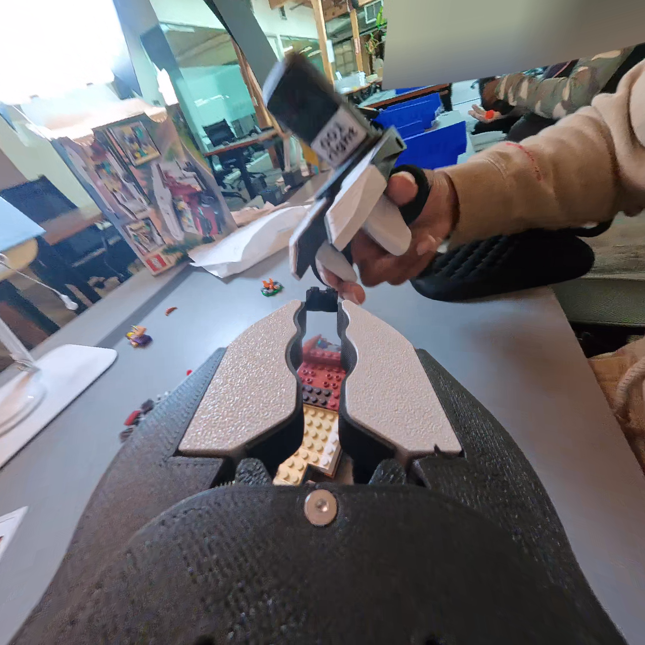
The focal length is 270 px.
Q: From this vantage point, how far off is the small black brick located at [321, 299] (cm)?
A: ~13.6 centimeters.
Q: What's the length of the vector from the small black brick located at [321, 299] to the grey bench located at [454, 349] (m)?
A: ~0.173 meters.
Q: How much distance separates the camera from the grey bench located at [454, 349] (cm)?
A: ~25.2 centimeters.
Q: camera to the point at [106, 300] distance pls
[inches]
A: ~22.1 inches.
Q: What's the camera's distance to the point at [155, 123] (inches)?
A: ~19.6 inches.
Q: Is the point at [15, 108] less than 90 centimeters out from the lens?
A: Yes.
